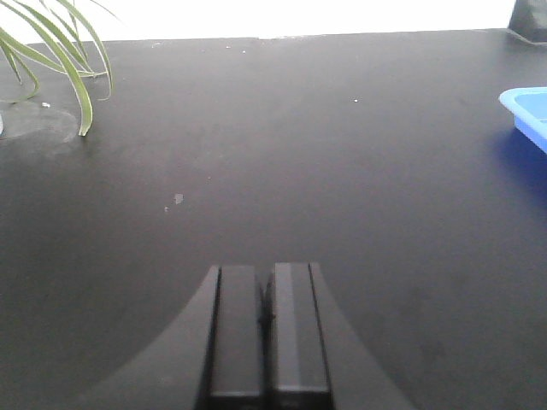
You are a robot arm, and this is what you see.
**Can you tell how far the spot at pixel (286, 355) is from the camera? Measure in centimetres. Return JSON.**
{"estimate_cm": 8.1}

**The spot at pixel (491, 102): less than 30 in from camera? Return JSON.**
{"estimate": true}

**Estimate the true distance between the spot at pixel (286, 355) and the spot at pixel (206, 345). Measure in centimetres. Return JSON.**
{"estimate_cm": 1.5}

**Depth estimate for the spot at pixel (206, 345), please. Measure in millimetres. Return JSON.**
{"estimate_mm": 79}

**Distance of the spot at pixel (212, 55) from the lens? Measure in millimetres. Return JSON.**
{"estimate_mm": 687}

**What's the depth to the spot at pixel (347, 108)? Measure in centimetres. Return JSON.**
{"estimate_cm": 51.8}

